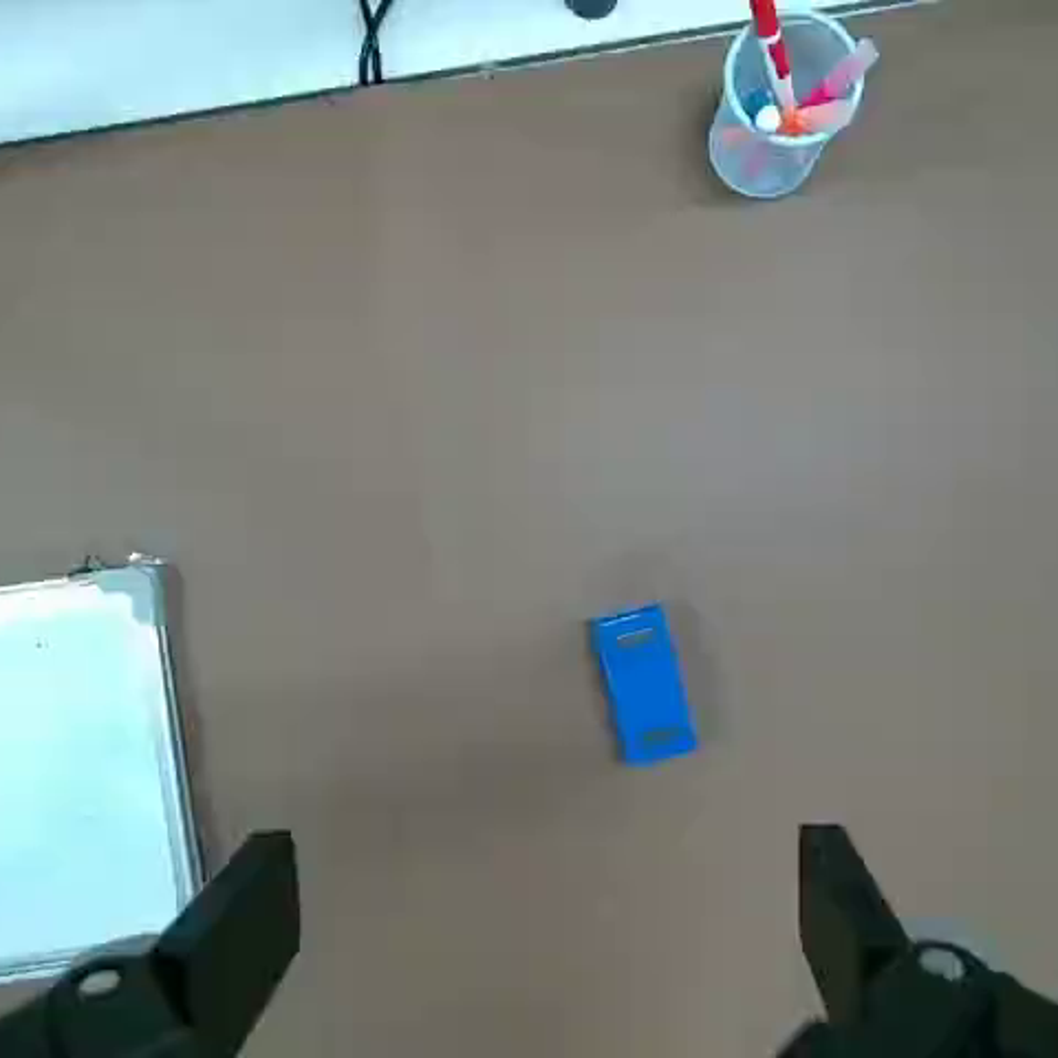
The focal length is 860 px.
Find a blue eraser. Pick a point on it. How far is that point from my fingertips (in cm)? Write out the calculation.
Where the fingertips would meet: at (555, 832), depth: about 15.6 cm
Blue eraser: at (631, 640), depth: about 61.2 cm
Ahead = object depth - fingertip depth = 61.2 - 15.6 = 45.6 cm
Right of the fingertips: about 2.9 cm
Down from the fingertips: about 2.2 cm
Total distance = sqrt(ahead^2 + right^2 + down^2) = sqrt(45.6^2 + 2.9^2 + 2.2^2) = 45.7 cm
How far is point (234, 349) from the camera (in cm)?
64.3
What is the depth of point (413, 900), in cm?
64.2
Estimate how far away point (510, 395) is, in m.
0.642
